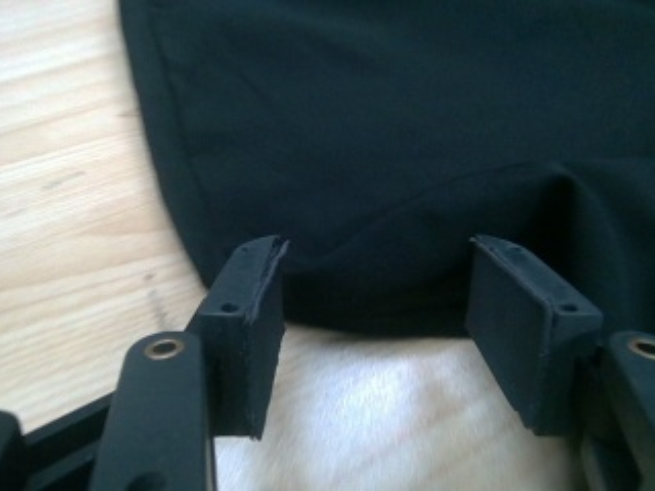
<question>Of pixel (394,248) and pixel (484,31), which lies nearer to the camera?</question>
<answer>pixel (394,248)</answer>
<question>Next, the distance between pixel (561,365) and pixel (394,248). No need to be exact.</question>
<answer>approx. 52 millimetres</answer>
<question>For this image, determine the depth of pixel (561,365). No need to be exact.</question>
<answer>approx. 73 millimetres</answer>
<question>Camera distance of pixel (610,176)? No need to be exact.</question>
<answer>approx. 141 millimetres</answer>
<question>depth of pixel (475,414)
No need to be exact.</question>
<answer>approx. 123 millimetres</answer>
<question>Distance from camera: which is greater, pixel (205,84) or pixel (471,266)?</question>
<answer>pixel (205,84)</answer>
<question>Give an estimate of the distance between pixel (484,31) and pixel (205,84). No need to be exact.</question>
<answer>approx. 126 millimetres</answer>
